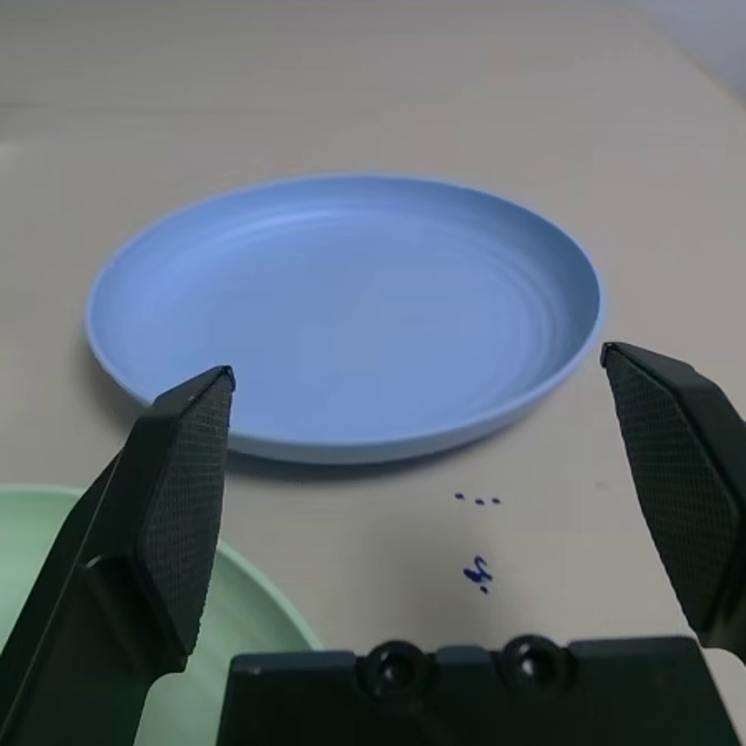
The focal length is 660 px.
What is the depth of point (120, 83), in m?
0.567
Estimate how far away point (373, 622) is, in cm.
15.7
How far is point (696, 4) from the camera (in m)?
0.969
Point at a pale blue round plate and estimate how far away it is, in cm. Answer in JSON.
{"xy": [344, 313], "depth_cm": 26.4}
